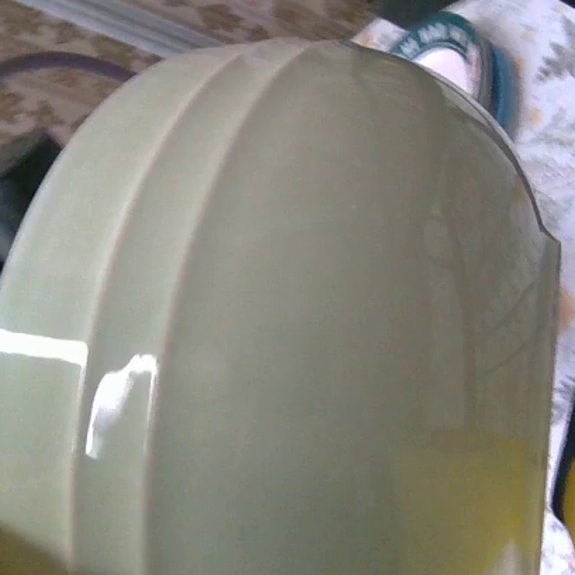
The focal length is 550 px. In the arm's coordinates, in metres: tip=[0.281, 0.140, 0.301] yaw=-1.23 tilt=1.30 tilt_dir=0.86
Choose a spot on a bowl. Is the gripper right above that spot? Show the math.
Bowl: at (262, 335)
Spot straight below the gripper: (300, 487)
Error right in the image ≈ 0.030 m, ignoring height (the point only appears left of the landing spot because of the viewpoint)
Error up in the image ≈ 0.012 m
Image right, in the arm's axes = (cos(yaw), sin(yaw)) = (cos(-1.23), sin(-1.23)) = (0.334, -0.942)
Image up, in the arm's axes = (-sin(yaw), cos(yaw)) = (0.942, 0.334)
Move = error right · image right + error up · image up = 0.030 · (0.334, -0.942) + 0.012 · (0.942, 0.334) = (0.021, -0.024) m
Goal = tip + move = (0.281, 0.140) + (0.021, -0.024) = (0.302, 0.116) m
Distance to move = √(0.021² + (-0.024)²) = 0.032 m
Lined up (within 0.02 m)? 0.032 ≥ 0.02, so no
